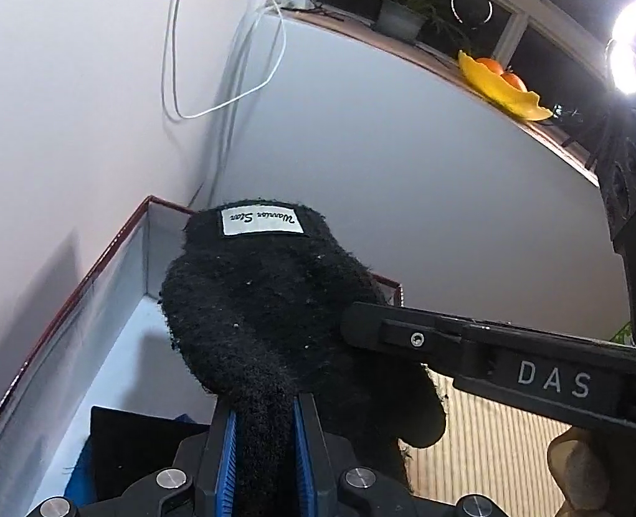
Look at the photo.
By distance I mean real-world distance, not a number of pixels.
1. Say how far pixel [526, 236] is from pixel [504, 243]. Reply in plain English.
The distance of pixel [526, 236] from pixel [504, 243] is about 51mm.
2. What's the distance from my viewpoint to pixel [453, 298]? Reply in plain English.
The distance from the camera to pixel [453, 298] is 814mm.
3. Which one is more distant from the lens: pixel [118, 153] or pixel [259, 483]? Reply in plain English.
Of pixel [118, 153] and pixel [259, 483], the more distant from the viewpoint is pixel [118, 153].
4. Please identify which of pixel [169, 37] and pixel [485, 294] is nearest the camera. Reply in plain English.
Of pixel [485, 294] and pixel [169, 37], the one nearer the lens is pixel [169, 37].
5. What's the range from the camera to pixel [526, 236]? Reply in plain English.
The image puts pixel [526, 236] at a depth of 699mm.
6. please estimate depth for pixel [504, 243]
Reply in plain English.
The range from the camera to pixel [504, 243] is 715mm.
